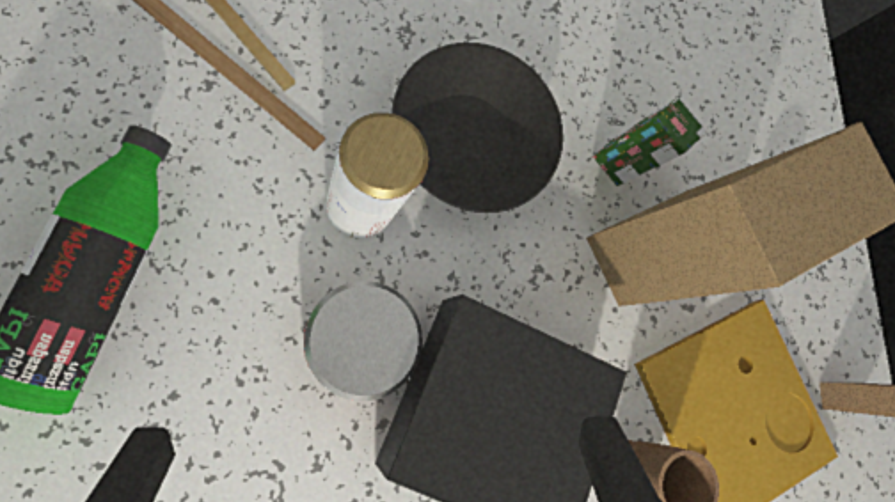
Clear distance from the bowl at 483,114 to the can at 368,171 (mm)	12 millimeters
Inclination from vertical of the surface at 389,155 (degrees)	90 degrees
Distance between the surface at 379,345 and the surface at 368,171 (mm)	141 millimeters
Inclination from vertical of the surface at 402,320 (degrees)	89 degrees
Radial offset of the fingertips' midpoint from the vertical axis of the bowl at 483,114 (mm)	228 millimeters
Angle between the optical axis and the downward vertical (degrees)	18 degrees
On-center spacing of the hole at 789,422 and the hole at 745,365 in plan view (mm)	63 millimeters
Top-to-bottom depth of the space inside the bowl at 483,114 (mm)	36 millimeters
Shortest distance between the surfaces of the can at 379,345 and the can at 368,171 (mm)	37 millimeters
